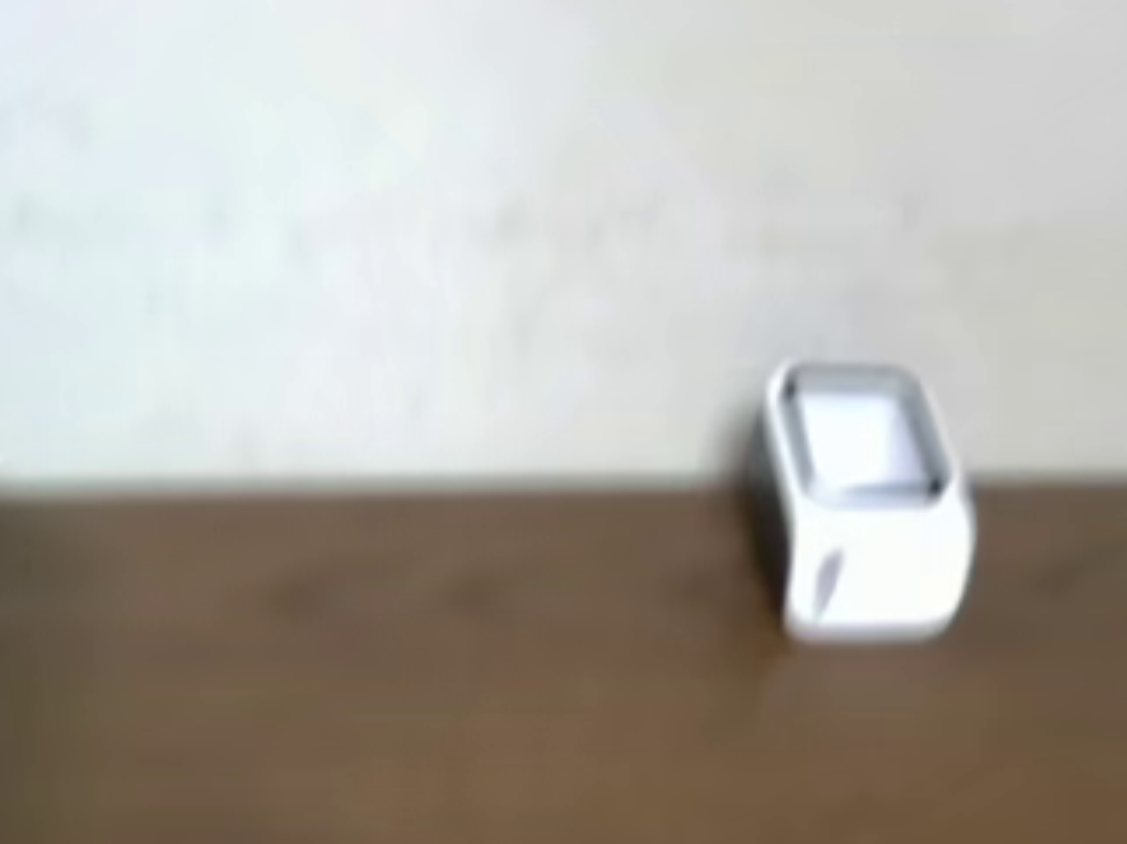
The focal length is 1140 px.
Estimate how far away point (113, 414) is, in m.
0.58
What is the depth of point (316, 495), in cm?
60.4
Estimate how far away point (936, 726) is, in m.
0.50
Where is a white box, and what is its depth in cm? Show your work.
Position in the image: (852, 467)
Edges: (862, 365), (862, 639)
Size in pixels = 639 - 365 = 274 px
Physical size: about 14.0 cm
Depth = focal length * physical size / size in pixels = 1140 * 14.0 / 274 = 58.2 cm
